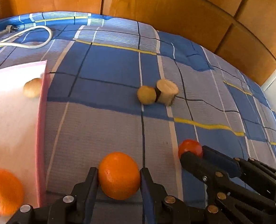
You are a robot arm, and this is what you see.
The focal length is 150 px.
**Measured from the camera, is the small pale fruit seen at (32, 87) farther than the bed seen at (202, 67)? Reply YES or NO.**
NO.

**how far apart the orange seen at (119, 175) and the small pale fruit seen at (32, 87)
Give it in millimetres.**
It comes to 137mm.

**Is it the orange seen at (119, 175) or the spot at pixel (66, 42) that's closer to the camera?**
The nearer one is the orange seen at (119, 175).

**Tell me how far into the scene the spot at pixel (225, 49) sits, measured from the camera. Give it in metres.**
Around 0.423m.

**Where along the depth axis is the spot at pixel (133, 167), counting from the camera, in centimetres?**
I'd say 10.6cm.

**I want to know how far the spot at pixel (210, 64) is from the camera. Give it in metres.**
It's 0.347m away.

